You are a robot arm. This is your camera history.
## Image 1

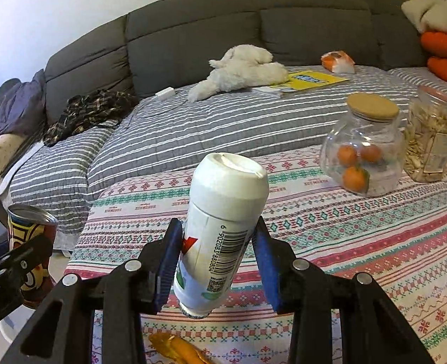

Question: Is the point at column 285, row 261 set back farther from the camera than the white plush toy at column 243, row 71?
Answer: no

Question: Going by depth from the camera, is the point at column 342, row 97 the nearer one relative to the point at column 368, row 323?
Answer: no

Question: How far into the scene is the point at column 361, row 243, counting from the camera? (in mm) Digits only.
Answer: 222

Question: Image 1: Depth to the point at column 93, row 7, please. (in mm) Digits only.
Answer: 721

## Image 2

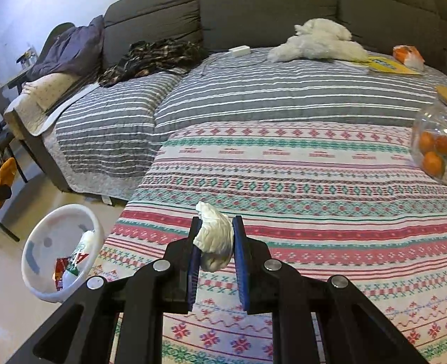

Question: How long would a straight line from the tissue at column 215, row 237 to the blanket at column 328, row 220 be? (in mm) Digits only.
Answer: 174

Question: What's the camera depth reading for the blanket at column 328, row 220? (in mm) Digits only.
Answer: 226

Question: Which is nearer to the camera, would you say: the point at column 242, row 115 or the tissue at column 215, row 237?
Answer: tissue at column 215, row 237

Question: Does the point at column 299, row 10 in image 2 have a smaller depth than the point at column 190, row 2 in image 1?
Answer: yes

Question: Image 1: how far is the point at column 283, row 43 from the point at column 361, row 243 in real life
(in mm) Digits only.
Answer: 800

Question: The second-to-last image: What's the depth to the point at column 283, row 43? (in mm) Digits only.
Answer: 718

